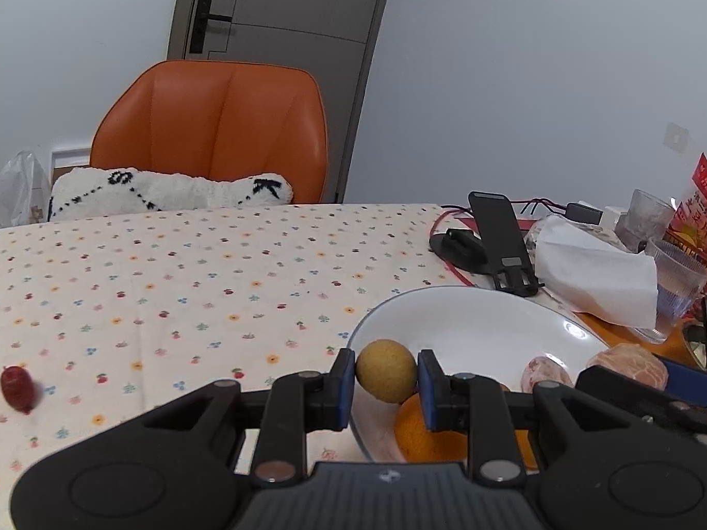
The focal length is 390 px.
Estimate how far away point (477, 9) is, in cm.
101.3
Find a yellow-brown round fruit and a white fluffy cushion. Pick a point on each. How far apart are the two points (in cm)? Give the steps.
Yellow-brown round fruit: at (385, 366), depth: about 14.9 cm
White fluffy cushion: at (84, 192), depth: about 49.6 cm
Gap across the image: about 55.2 cm
Depth gap = 49.6 - 14.9 = 34.7 cm
Total distance = sqrt(gap across the image^2 + depth gap^2) = sqrt(55.2^2 + 34.7^2) = 65.2 cm
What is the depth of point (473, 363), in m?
0.26
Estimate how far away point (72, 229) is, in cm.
29.4
